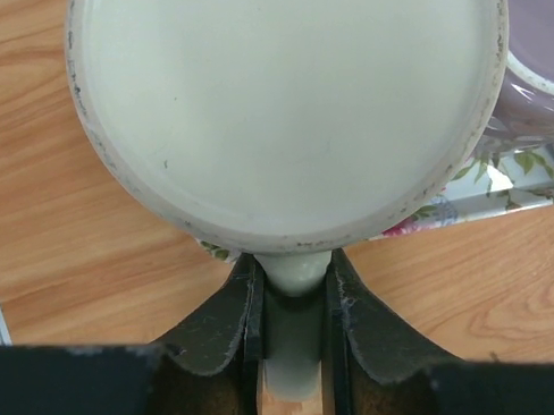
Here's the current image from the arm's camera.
The large cream mug at pixel x=283, y=70 and the floral tray at pixel x=515, y=177: which is further from the camera?
A: the large cream mug
B: the floral tray
Answer: B: the floral tray
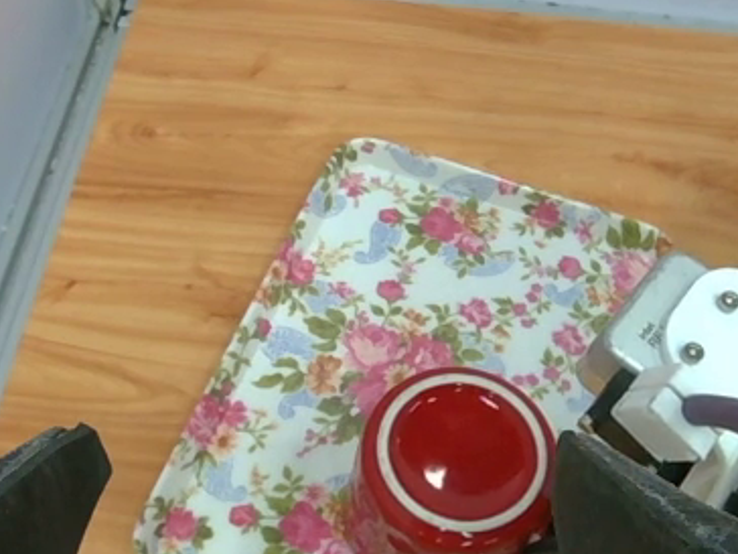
The surface at x=641, y=410 and the surface at x=530, y=382: which is further from the camera?
A: the surface at x=641, y=410
B: the surface at x=530, y=382
Answer: B: the surface at x=530, y=382
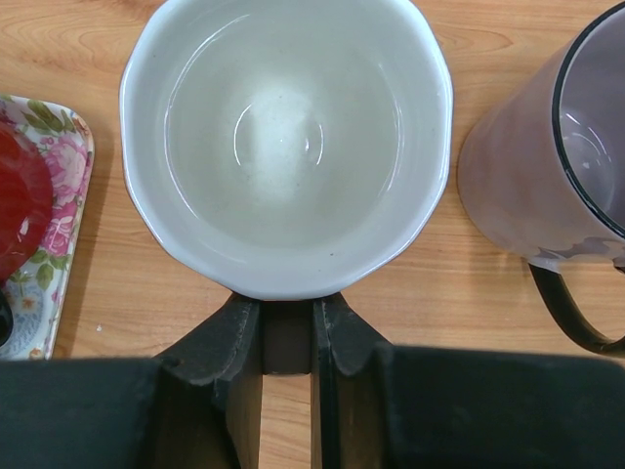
The surface at x=269, y=262 and the pink mug at pixel x=516, y=161: which is further from the camera?
A: the surface at x=269, y=262
B: the pink mug at pixel x=516, y=161
Answer: B: the pink mug at pixel x=516, y=161
